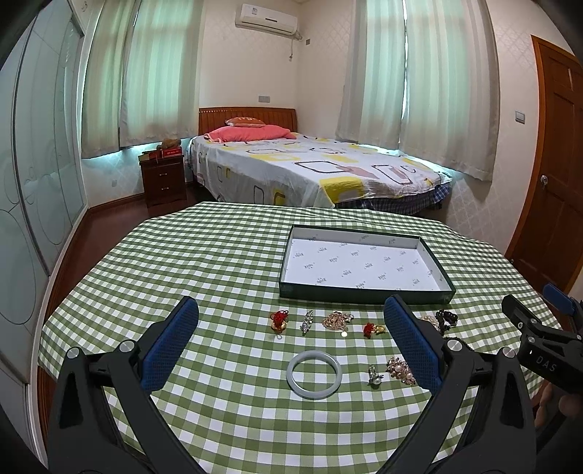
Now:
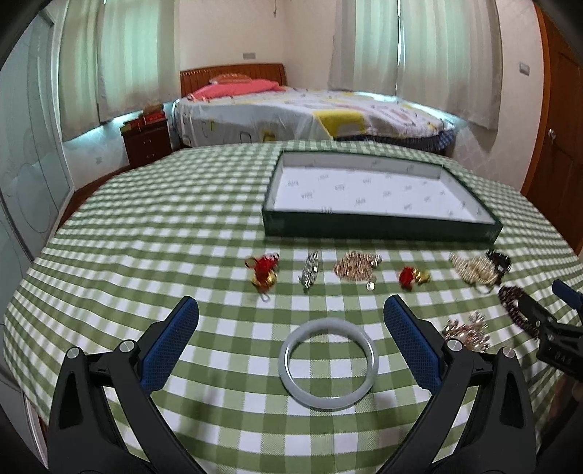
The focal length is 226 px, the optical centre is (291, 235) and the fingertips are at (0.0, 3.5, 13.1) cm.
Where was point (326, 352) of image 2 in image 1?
[313, 369]
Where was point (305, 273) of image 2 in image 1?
[304, 323]
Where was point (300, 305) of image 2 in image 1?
[299, 342]
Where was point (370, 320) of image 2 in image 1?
[340, 353]
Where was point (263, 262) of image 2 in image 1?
[278, 315]
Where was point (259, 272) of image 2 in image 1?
[276, 322]
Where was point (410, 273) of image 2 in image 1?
[371, 327]
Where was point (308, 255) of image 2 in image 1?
[306, 312]
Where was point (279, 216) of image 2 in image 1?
[289, 285]
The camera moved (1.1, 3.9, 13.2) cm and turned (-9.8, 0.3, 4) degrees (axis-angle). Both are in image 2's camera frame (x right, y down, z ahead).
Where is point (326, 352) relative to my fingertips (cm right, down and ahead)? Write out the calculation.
Match in image 1: (313, 369)
Lens distortion: too large to triangulate
Estimated depth ≈ 14.6 cm
Right of the camera ≈ 2.5 cm
Down from the camera ≈ 8.5 cm
Offset = (right, down, depth) - fingertips = (2.5, 8.5, 14.6) - (0.0, 3.5, 13.1) = (2.5, 5.0, 1.5) cm
Is that point where the fingertips would close? no
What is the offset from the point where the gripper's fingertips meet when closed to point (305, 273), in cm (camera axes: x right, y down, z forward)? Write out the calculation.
Match in image 1: (304, 323)
Lens distortion: small
With the camera's turn undone = (304, 323) rotated by (9.8, -0.3, -4) degrees = (307, 280)
Shift in y = 280 - 273 = 7 px, too small to triangulate
Estimated depth ≈ 19.8 cm
Right of the camera = (x - centre x) · depth / focal length = (305 - 291) · 19.8 / 226 = 1.2 cm
Down from the camera = (y - centre y) · depth / focal length = (273 - 235) · 19.8 / 226 = 3.3 cm
Offset = (right, down, depth) - fingertips = (1.2, 3.3, 19.8) - (0.0, 3.5, 13.1) = (1.2, -0.2, 6.7) cm
Is that point where the fingertips would close? no
